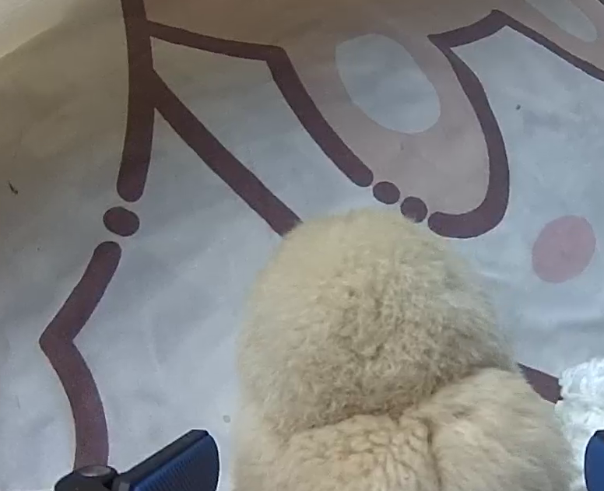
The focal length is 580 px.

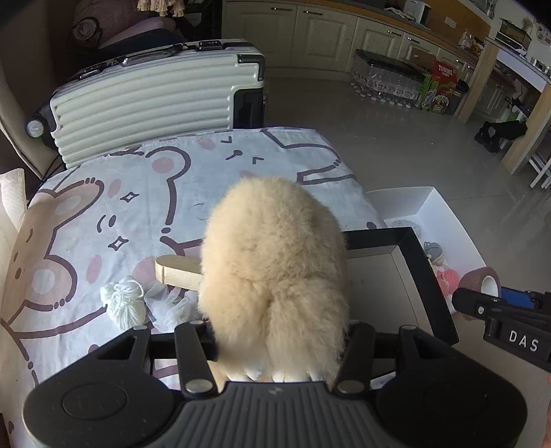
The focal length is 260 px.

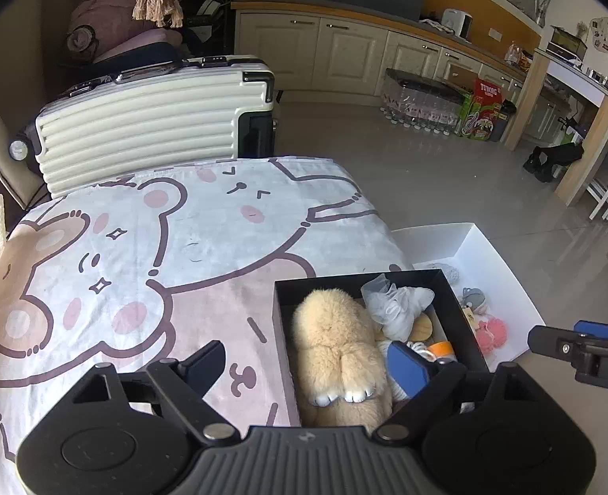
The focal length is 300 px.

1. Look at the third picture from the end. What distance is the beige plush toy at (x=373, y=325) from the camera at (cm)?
14.6 cm
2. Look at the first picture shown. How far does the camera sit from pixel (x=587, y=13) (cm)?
35.2 cm
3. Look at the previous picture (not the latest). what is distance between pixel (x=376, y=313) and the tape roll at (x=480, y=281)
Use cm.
18.7 cm
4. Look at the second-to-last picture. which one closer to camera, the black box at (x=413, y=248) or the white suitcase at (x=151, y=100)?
the black box
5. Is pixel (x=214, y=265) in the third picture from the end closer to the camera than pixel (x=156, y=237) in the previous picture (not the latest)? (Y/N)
Y
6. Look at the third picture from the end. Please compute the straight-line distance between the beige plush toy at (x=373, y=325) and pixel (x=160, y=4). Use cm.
22.4 cm
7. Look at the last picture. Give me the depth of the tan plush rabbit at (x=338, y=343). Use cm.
24.0 cm
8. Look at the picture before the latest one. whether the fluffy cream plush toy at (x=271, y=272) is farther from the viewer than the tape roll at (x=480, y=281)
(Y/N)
N
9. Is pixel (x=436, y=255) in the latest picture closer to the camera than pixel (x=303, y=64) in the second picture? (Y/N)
Y
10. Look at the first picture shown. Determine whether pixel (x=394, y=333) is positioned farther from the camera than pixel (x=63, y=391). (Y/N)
N
